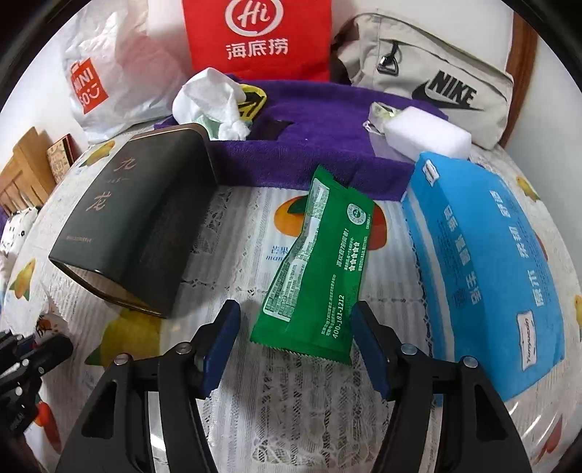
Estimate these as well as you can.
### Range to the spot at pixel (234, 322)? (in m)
0.106 metres

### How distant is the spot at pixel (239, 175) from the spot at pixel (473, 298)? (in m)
0.178 metres

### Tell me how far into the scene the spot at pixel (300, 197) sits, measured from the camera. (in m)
0.173 metres

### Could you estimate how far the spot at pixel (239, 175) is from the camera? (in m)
0.171 metres

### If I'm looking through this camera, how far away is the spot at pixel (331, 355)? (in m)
0.108 metres

